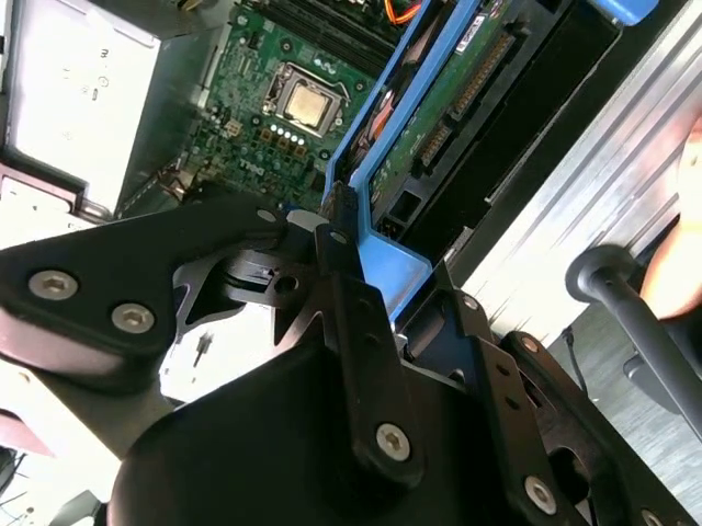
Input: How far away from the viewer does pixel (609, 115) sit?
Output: 17.2in
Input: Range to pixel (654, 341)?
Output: 18.0in
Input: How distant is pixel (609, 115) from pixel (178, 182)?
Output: 17.1in
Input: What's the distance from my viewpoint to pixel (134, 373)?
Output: 2.6in
